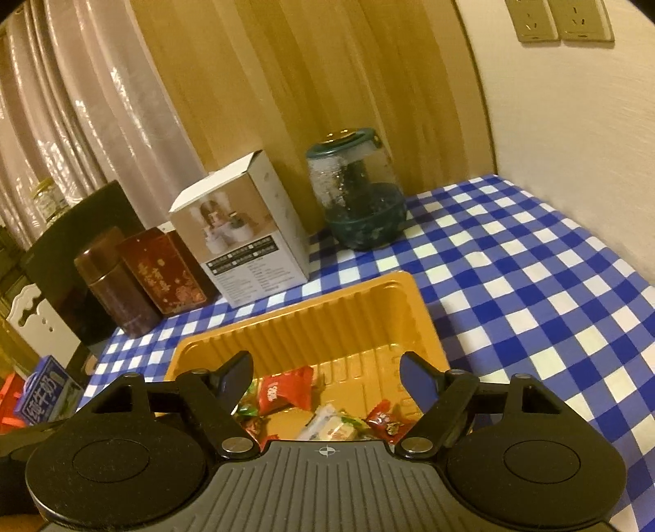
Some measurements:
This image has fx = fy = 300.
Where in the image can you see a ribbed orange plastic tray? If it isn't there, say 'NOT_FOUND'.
[315, 323]

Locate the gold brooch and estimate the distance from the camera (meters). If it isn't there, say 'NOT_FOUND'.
NOT_FOUND

